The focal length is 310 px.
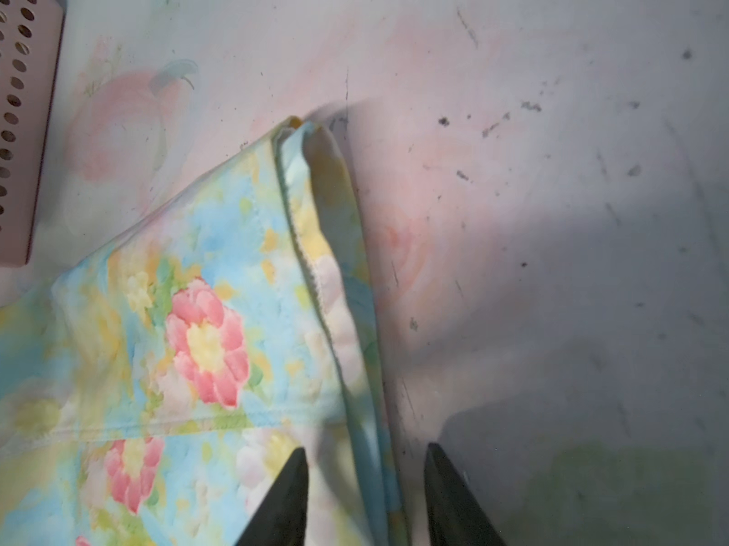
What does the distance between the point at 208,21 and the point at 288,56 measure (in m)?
0.08

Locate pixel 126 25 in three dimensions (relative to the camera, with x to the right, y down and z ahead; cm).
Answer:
(-17.7, -17.2, 23.6)

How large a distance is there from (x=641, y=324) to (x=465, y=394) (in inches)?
1.88

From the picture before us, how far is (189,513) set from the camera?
0.12 metres

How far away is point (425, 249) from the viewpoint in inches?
4.17

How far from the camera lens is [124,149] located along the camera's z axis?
0.709ft

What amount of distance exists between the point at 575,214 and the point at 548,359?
0.04 metres

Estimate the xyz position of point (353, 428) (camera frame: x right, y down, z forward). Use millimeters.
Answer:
(-3, 44, 91)

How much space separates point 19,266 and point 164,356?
0.868 feet

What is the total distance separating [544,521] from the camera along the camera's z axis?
0.08 meters

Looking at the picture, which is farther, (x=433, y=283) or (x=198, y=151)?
(x=198, y=151)

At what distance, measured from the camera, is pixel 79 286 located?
16.8 centimetres

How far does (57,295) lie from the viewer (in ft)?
0.61

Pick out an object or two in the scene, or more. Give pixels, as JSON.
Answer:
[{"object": "skirt", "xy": [343, 331]}]

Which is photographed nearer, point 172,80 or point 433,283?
point 433,283

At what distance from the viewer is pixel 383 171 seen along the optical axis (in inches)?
4.63

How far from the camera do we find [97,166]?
9.15 inches

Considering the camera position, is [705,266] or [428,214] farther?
[428,214]
